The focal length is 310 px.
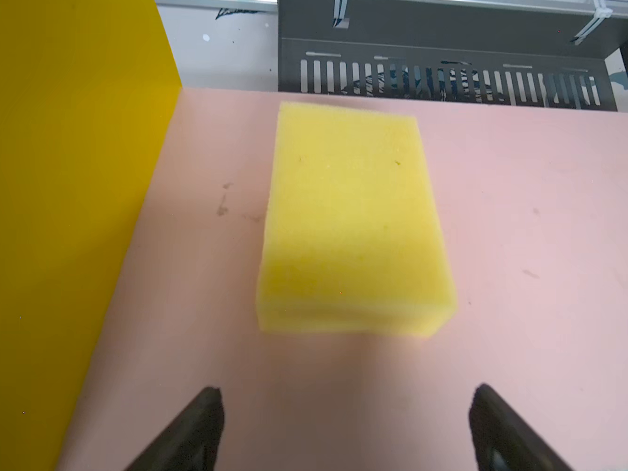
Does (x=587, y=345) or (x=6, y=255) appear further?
(x=587, y=345)

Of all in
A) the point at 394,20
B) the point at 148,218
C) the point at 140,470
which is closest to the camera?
the point at 140,470

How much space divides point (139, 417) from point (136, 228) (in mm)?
74

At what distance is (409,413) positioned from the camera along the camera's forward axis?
116 millimetres

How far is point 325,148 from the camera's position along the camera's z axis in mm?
143

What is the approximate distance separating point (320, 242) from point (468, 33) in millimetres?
335

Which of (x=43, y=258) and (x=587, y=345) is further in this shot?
(x=587, y=345)

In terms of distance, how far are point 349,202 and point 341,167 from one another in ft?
0.058

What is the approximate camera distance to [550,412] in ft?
0.382

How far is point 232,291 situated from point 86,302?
0.048 m

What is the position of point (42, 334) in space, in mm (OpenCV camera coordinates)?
(-78, 26, 101)

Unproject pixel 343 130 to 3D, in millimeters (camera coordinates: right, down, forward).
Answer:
(15, -47, 149)

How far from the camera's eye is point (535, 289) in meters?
0.142

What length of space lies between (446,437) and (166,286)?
0.121m

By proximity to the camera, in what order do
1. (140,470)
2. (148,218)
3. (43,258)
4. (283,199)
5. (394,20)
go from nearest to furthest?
(140,470) < (43,258) < (283,199) < (148,218) < (394,20)

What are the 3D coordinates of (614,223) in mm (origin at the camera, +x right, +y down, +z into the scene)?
(171, -6, 163)

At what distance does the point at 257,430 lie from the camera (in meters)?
0.113

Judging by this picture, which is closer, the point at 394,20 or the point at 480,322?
the point at 480,322

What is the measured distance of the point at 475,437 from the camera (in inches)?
3.59

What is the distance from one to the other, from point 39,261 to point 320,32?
1.037 ft

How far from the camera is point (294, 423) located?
0.114 m

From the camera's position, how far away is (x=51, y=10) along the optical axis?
99mm

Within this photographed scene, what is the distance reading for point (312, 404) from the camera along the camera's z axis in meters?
0.117
